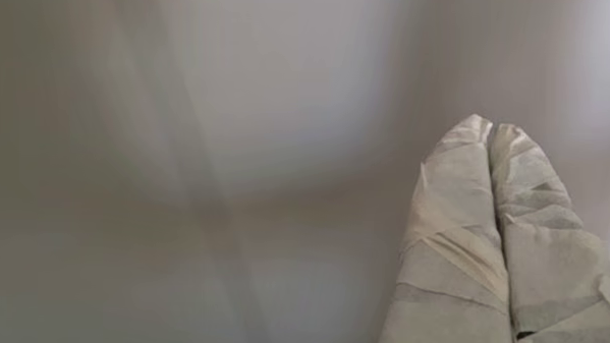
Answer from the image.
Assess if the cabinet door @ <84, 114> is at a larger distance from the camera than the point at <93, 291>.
no
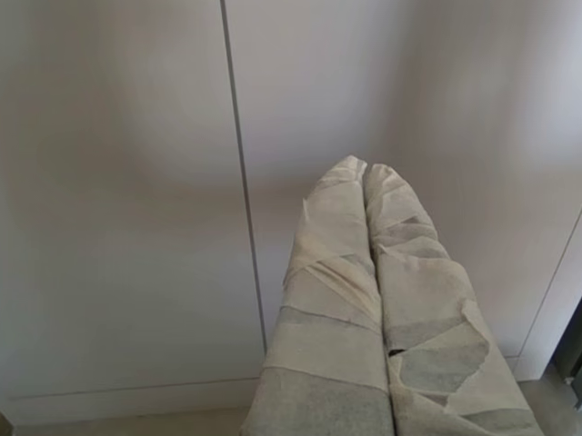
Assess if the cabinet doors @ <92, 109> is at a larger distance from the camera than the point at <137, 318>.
no
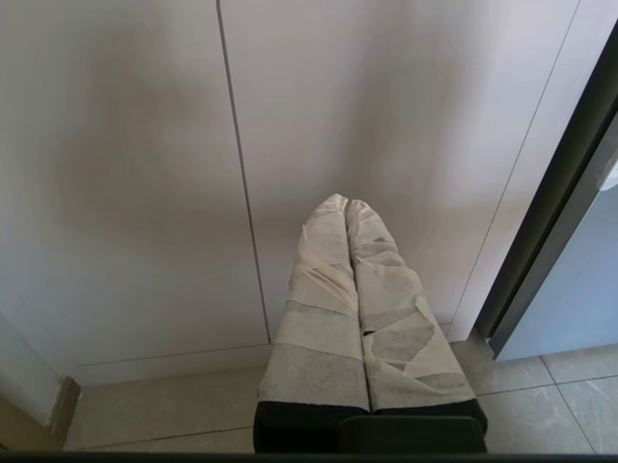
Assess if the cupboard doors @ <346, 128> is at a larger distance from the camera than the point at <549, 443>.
no
